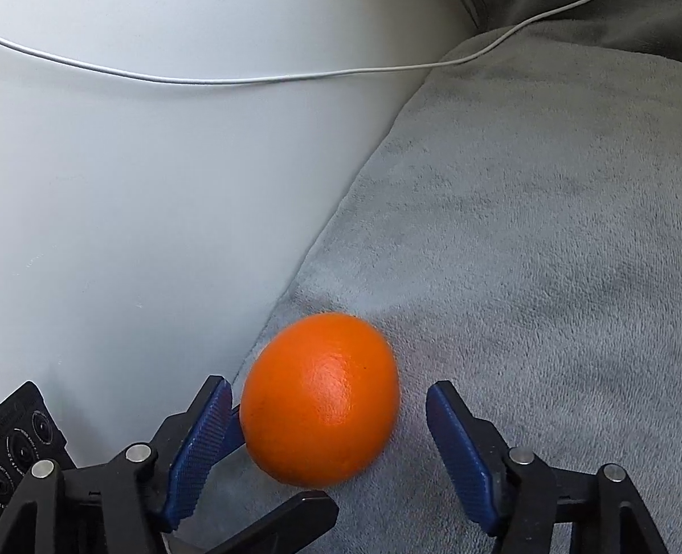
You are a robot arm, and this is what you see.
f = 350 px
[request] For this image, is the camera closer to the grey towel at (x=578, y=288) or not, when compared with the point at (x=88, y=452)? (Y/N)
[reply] Y
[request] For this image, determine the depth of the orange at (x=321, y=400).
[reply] 11.6 centimeters or so.
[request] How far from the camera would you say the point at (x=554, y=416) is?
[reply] Somewhere near 10.1 centimeters.
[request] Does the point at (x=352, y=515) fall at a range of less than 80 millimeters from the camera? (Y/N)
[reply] N
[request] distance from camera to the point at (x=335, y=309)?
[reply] Roughly 18.9 centimeters.
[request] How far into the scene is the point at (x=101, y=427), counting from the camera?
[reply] The depth is 18.3 centimeters.
